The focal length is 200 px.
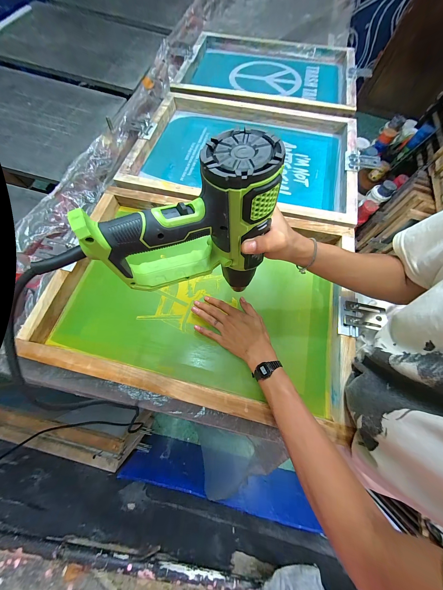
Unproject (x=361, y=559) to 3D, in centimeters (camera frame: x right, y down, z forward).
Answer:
(13.5, 25.7, 19.4)

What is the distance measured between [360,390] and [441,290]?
163 millimetres

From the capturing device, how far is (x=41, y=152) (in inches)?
24.19

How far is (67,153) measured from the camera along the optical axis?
623 millimetres

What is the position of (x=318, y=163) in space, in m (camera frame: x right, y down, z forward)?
(0.304, -0.414, 0.629)

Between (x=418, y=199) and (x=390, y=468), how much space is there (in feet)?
4.689

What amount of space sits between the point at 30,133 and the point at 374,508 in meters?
1.174

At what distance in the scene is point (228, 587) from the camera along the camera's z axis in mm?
401

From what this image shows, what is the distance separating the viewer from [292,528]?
2.084 feet

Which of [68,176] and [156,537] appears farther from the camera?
[68,176]

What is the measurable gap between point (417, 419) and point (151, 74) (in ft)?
3.837

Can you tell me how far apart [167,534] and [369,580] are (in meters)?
0.519

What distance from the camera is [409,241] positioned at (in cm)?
30.8

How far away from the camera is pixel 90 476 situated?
0.625 meters

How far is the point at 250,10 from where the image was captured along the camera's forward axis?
1104mm

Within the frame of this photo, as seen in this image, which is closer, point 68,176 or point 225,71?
point 68,176

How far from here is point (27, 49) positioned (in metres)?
0.797

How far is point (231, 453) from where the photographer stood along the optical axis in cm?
76.9

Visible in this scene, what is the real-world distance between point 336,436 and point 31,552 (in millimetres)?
616

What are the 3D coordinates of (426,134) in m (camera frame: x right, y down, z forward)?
(1.359, -1.069, 1.327)

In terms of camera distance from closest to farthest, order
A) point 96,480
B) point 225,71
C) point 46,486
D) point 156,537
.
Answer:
point 156,537 → point 46,486 → point 96,480 → point 225,71

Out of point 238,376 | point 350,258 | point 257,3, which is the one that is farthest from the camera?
point 257,3

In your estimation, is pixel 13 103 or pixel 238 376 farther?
pixel 13 103
